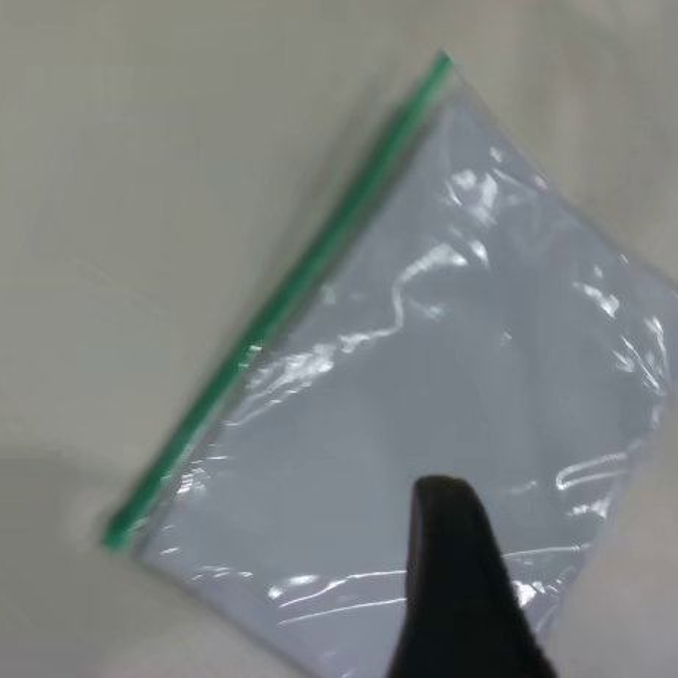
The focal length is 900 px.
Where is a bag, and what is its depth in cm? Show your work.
Position in the image: (427, 384)
Opposite edges: (271, 298), (600, 527)
Apparent size = √((600 - 271)² + (527 - 298)²) = 401 px
True size ≈ 23.3 cm
Distance from the camera = focal length · true size / apparent size = 900 · 23.3 / 401 = 52.3 cm
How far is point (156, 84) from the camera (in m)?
0.464
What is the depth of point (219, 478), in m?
0.476
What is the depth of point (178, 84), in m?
0.470
